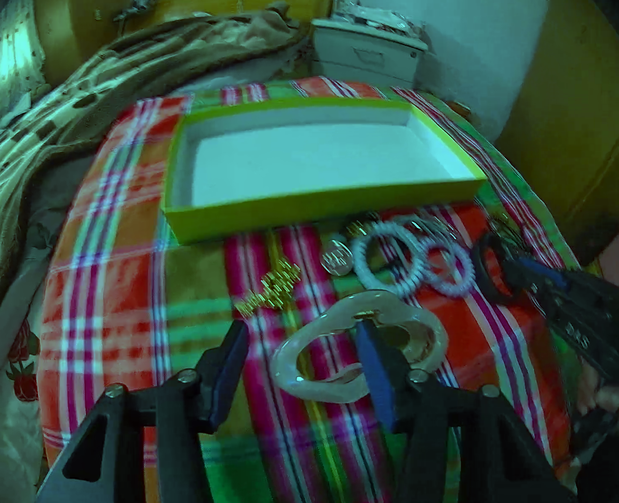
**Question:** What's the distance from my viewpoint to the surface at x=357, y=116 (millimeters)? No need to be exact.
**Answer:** approx. 279 mm

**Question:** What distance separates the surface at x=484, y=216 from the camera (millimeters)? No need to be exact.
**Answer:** approx. 220 mm

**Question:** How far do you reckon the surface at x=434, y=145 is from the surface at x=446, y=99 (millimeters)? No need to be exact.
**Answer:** approx. 1083 mm

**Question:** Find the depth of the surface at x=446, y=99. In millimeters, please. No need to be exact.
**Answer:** approx. 979 mm

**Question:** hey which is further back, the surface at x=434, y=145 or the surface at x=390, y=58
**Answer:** the surface at x=390, y=58

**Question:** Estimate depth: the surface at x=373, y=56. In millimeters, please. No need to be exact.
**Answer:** approx. 697 mm

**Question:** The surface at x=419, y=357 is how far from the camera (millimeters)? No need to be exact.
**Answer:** approx. 129 mm

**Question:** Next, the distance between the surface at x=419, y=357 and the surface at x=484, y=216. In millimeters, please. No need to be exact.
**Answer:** approx. 178 mm

